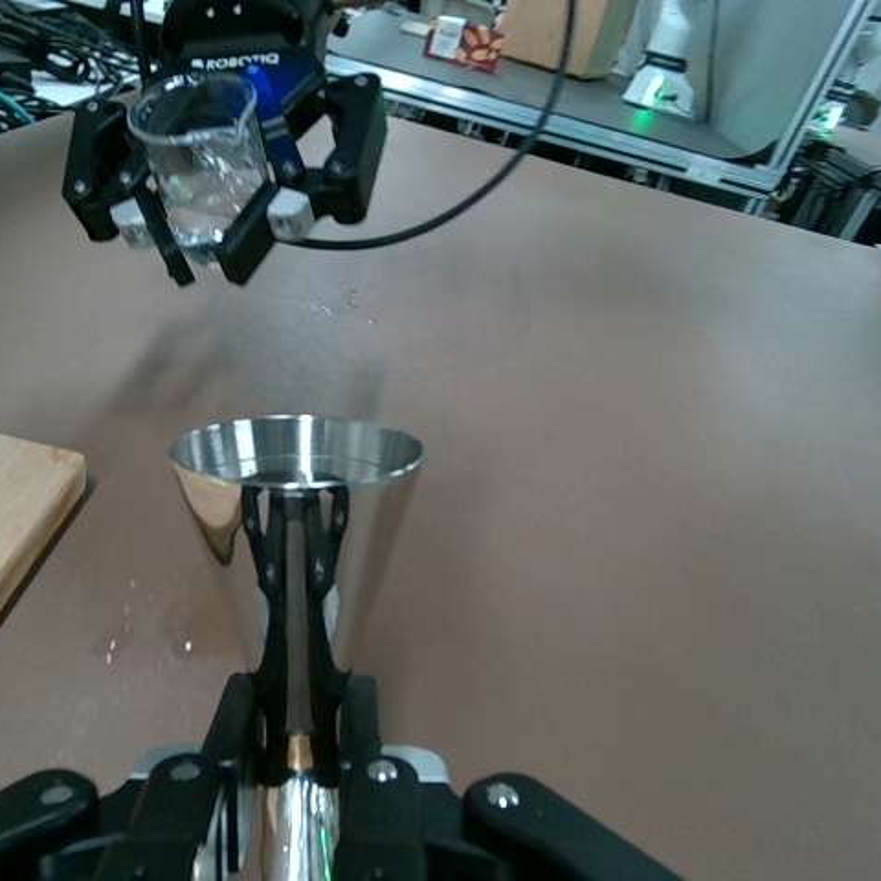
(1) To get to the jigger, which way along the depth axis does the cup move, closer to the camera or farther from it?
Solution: closer
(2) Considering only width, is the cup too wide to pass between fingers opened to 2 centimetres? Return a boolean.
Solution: true
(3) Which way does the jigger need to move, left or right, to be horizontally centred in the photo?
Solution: right
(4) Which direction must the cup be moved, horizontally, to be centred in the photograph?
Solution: right
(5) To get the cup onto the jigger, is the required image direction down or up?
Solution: down
